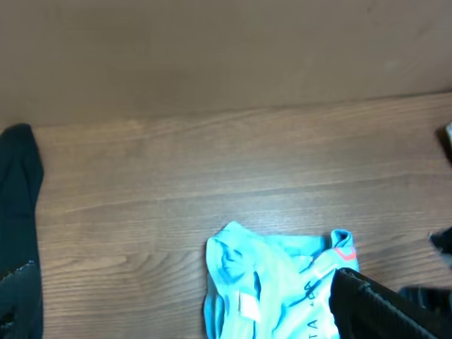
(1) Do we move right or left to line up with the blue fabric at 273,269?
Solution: right
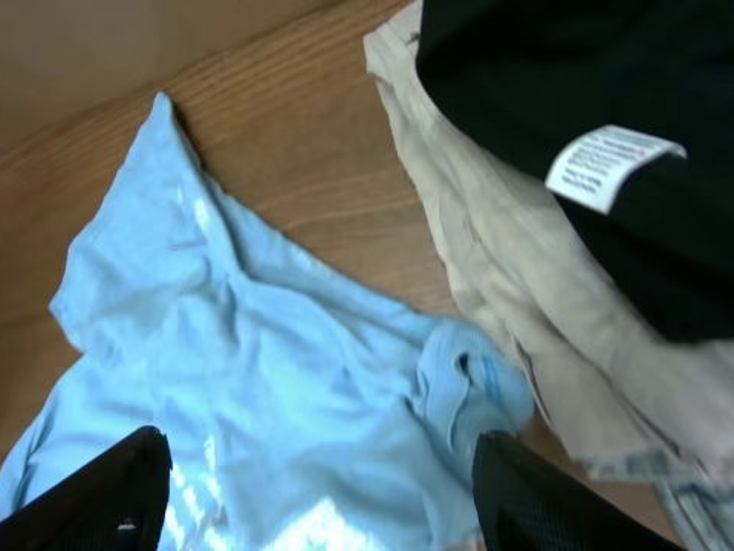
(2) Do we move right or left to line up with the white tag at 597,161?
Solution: right
